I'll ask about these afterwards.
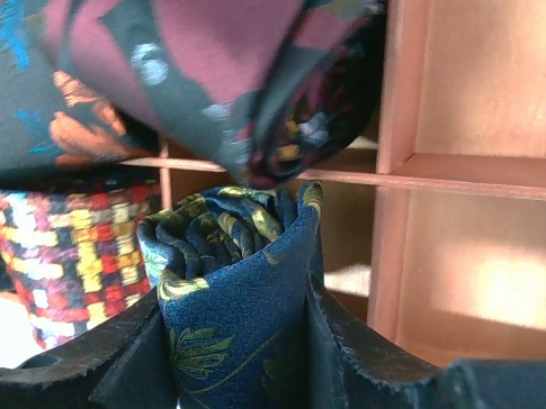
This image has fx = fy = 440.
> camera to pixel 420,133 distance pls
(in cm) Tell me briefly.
Its depth is about 16.9 cm.
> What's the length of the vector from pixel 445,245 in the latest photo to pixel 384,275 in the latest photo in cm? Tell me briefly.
Just about 3.8 cm.
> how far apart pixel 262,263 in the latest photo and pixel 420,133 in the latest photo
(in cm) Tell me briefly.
Just about 9.7 cm.
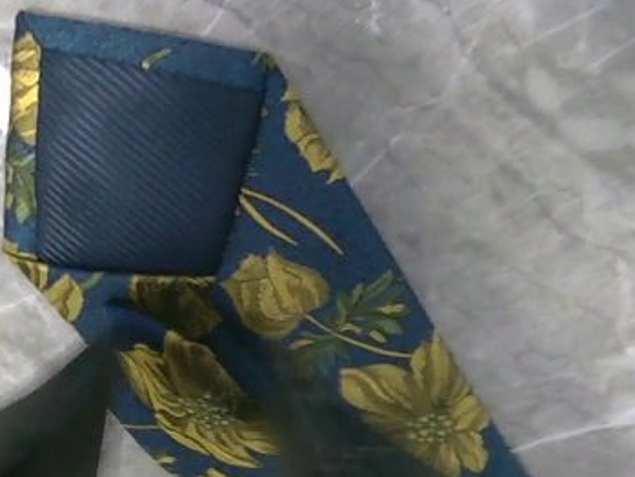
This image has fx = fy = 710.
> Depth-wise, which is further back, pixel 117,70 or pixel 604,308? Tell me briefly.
Pixel 604,308 lies farther out.
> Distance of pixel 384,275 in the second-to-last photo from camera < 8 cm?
no
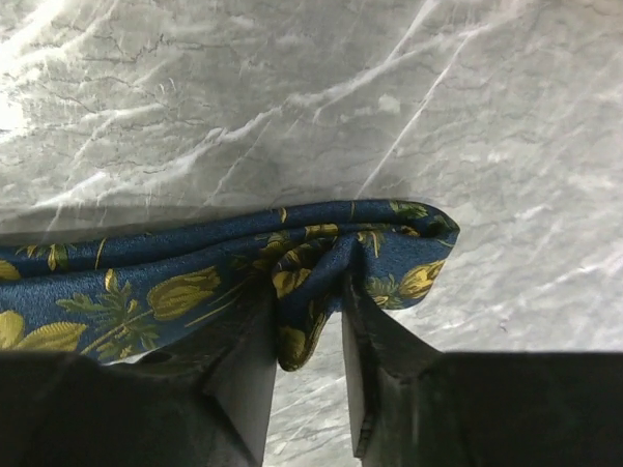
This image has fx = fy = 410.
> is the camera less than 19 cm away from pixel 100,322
yes
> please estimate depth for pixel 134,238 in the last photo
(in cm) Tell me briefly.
Looks like 12.0 cm.
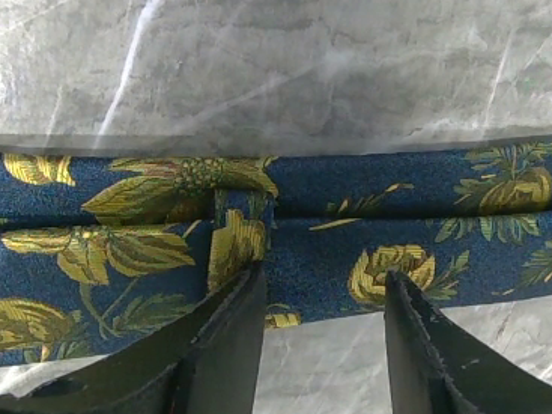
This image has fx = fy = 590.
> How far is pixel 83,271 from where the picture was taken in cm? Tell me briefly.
Pixel 83,271 sits about 14.3 cm away.
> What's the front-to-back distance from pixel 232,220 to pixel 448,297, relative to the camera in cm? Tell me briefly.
Looks like 3.1 cm.
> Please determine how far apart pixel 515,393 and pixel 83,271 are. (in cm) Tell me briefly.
Looks like 10.4 cm.
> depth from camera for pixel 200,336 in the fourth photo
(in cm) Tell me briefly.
Close to 9.9 cm.
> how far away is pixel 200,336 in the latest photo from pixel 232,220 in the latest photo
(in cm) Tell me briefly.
Approximately 4.7 cm.
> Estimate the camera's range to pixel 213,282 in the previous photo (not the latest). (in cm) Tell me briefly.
12.8 cm, roughly.
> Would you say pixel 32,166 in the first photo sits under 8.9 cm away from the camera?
no
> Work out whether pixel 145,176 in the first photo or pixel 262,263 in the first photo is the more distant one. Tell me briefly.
That would be pixel 145,176 in the first photo.
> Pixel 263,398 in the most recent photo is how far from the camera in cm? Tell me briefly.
The camera is 18.5 cm from pixel 263,398 in the most recent photo.
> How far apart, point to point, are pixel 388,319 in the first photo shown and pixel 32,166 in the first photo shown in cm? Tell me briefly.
Straight line: 14.8 cm.
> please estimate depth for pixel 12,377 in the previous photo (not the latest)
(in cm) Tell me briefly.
About 3.4 cm.
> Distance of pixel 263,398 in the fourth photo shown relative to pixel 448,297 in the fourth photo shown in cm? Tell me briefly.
About 6.6 cm, straight-line.
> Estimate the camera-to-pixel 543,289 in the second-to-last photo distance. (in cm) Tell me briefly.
About 24.0 cm from the camera.
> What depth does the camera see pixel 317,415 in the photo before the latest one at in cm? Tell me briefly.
About 22.4 cm from the camera.
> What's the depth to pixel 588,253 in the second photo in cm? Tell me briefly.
It's roughly 16.1 cm from the lens.
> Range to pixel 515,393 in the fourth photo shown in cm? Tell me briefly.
About 7.1 cm.
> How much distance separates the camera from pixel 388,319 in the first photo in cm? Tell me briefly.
Maybe 16.9 cm.
